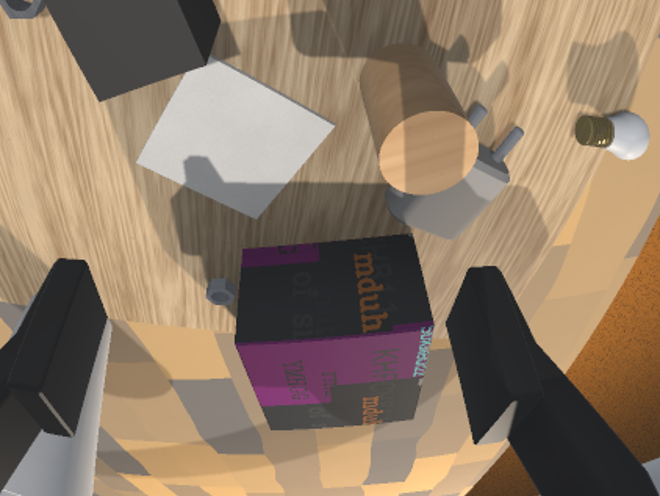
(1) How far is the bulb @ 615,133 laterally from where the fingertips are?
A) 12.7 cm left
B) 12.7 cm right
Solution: B)
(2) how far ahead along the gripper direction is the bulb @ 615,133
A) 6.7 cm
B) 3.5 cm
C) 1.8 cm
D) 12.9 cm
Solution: A)
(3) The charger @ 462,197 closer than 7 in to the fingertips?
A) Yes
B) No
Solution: A)
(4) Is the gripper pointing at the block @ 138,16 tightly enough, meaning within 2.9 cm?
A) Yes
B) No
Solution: B)
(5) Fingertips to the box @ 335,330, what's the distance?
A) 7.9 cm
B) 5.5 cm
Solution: A)
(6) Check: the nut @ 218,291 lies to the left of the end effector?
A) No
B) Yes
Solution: B)
